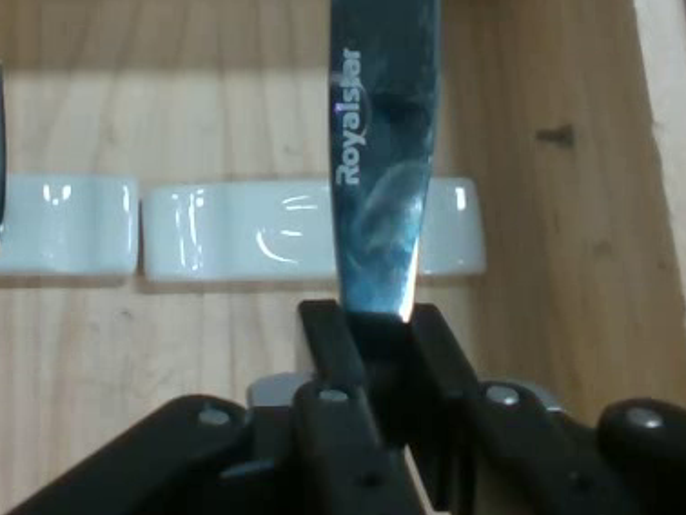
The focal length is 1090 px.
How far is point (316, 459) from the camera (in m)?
0.117
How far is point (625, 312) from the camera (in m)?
0.319
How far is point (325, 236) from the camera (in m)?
0.371
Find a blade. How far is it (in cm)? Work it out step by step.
Position in the image: (382, 60)
Edges: (331, 26), (438, 26)
Size in pixels = 438 - 331 = 107 px
True size ≈ 1.7 cm
Distance from the camera = focal length * true size / size in pixels = 1090 * 1.7 / 107 = 17.3 cm
